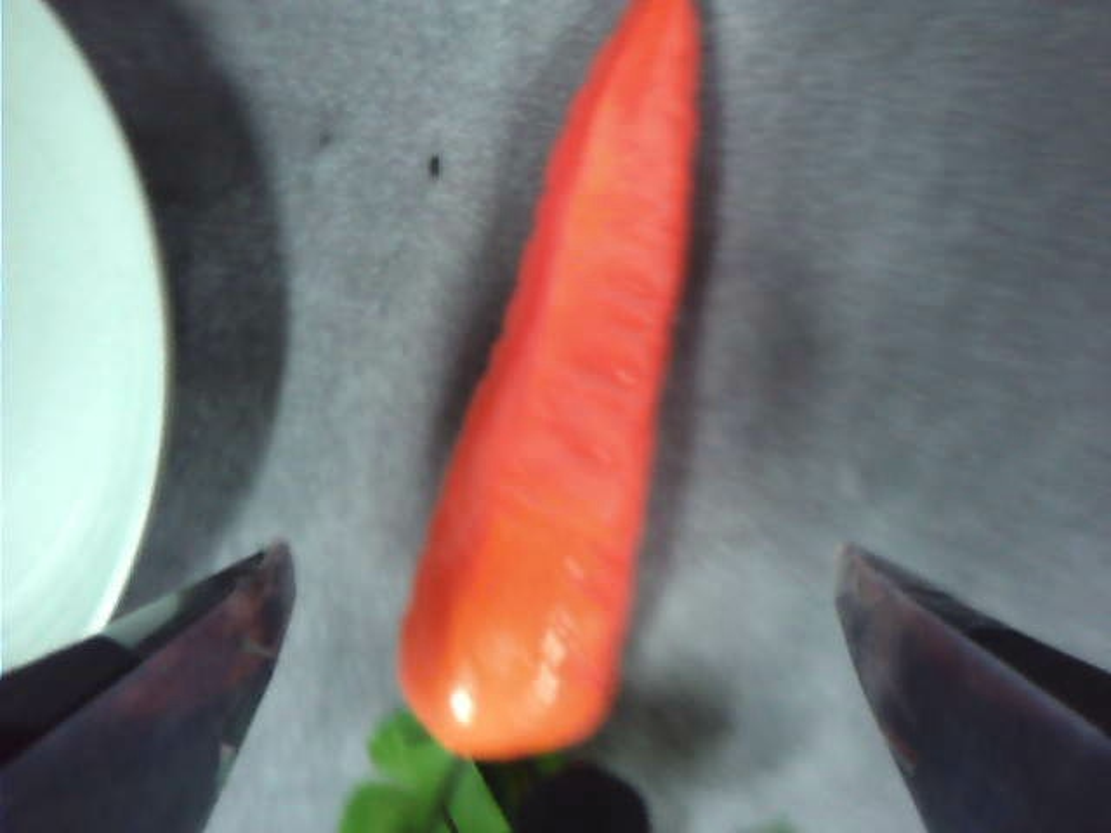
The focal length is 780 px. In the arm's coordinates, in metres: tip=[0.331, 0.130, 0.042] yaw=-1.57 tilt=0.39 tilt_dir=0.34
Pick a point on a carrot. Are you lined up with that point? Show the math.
Carrot: pixel (514, 625)
Where the gripper would land: (568, 565)
Offset right in the picture ≈ -0.008 m
Offset up in the picture ≈ -0.009 m
Picture right, in the arm's axes = (cos(yaw), sin(yaw)) = (cos(-1.57), sin(-1.57)) = (0.001, -1.000)
Picture up, in the arm's axes = (-sin(yaw), cos(yaw)) = (1.000, 0.001)
Move = offset right × picture right + offset up × picture up = -0.008 × (0.001, -1.000) + (-0.009) × (1.000, 0.001) = (-0.009, 0.008) m
Goal = tip + move = (0.331, 0.130) + (-0.009, 0.008) = (0.322, 0.138) m
Length of the move = √((-0.009)² + 0.008²) = 0.012 m
Lined up (within 0.02 m)? 0.012 < 0.02, so yes
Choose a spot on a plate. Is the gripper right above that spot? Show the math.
Plate: pixel (82, 302)
Where the gripper would land: (568, 565)
Offset right in the picture ≈ -0.109 m
Offset up in the picture ≈ 0.048 m
Picture right, in the arm's axes = (cos(yaw), sin(yaw)) = (cos(-1.57), sin(-1.57)) = (0.001, -1.000)
Picture up, in the arm's axes = (-sin(yaw), cos(yaw)) = (1.000, 0.001)
Move = offset right × picture right + offset up × picture up = -0.109 × (0.001, -1.000) + 0.048 × (1.000, 0.001) = (0.048, 0.109) m
Goal = tip + move = (0.331, 0.130) + (0.048, 0.109) = (0.379, 0.239) m
Length of the move = √(0.048² + 0.109²) = 0.119 m
Lined up (within 0.02 m)? 0.119 ≥ 0.02, so no
